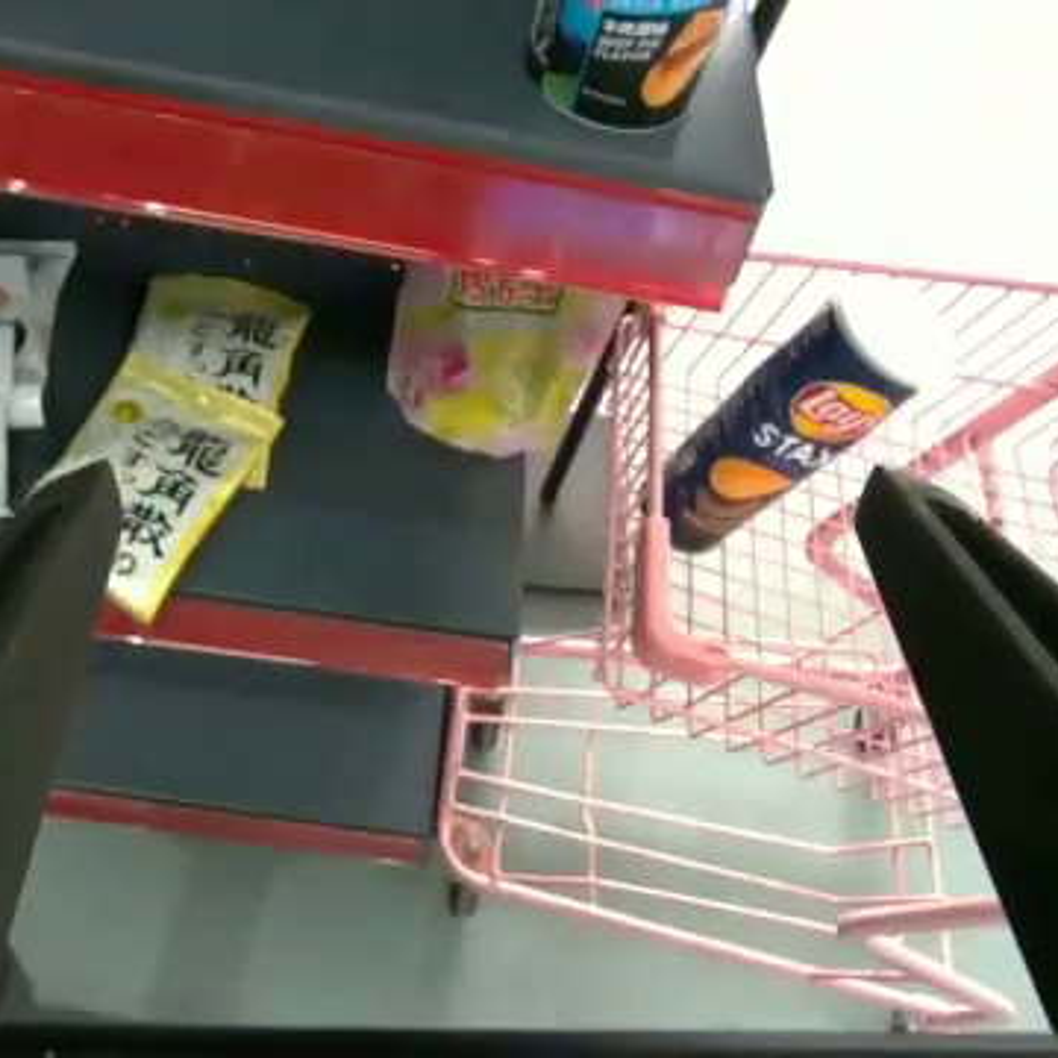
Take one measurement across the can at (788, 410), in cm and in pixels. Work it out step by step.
Physical span ≈ 6.7 cm
Edge pixels: (755, 369), (831, 463)
Span in the image = sqrt((831 - 755)^2 + (463 - 369)^2) = 121 px
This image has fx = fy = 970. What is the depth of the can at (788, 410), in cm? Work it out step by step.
Depth = focal length * physical span / span in the image = 970 * 6.7 / 121 = 53.7 cm
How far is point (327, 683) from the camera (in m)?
1.065
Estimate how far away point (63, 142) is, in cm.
32.9
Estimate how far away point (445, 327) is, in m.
0.705
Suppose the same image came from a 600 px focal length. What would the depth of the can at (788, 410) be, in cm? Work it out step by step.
Depth = focal length * physical span / span in the image = 600 * 6.7 / 121 = 33.2 cm
